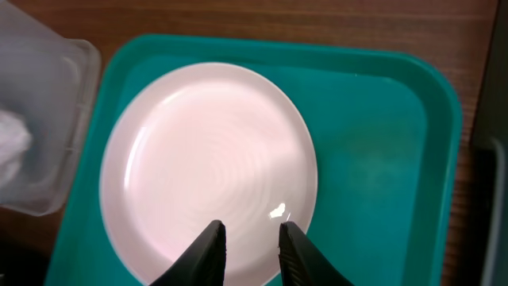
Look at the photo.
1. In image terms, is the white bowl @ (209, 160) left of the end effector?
yes
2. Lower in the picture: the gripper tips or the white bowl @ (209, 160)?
the gripper tips
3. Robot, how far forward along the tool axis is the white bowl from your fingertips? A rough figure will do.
about 0.12m
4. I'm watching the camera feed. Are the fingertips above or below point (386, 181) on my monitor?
below
